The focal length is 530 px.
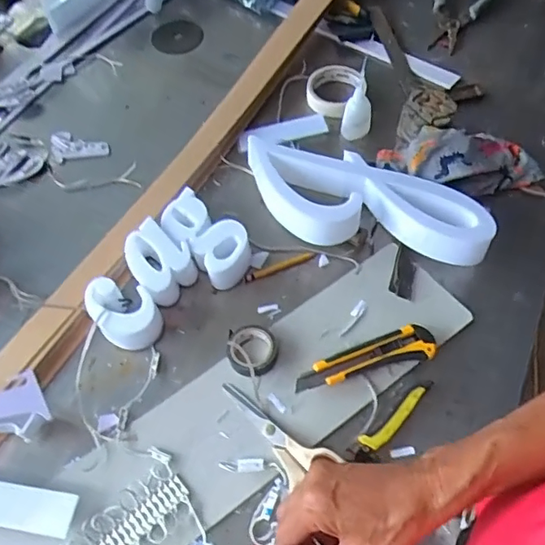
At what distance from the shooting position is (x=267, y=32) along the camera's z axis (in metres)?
0.956

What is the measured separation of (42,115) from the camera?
87.6 cm

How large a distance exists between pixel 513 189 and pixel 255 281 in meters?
0.375

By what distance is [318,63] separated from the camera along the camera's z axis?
873mm

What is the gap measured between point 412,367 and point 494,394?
0.313 ft

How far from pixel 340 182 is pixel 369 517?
0.447 meters

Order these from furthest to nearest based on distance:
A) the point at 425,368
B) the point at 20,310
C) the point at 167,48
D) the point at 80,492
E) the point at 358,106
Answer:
the point at 167,48 → the point at 358,106 → the point at 20,310 → the point at 425,368 → the point at 80,492

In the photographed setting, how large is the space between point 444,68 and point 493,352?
0.479 metres

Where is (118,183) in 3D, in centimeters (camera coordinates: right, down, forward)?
(-21.9, -12.7, 76.0)

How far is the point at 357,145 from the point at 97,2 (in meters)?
0.537

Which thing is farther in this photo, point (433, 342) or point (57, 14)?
point (57, 14)

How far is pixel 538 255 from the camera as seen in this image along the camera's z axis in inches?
26.91

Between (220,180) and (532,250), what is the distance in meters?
0.425

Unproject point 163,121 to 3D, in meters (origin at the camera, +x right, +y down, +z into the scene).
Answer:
(-0.167, -0.233, 0.824)

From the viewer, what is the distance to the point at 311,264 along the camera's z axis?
2.245 ft

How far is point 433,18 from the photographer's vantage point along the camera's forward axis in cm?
92.1

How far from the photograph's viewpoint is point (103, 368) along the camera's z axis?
0.617 meters

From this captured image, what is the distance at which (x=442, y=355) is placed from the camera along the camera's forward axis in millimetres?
605

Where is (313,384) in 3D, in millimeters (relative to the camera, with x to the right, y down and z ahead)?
(45, 122, 582)

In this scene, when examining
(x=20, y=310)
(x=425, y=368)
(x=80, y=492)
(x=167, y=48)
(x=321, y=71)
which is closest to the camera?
(x=80, y=492)

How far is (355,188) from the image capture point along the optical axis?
70.1 centimetres

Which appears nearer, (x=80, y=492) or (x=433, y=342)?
(x=80, y=492)

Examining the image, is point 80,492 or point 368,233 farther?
point 368,233
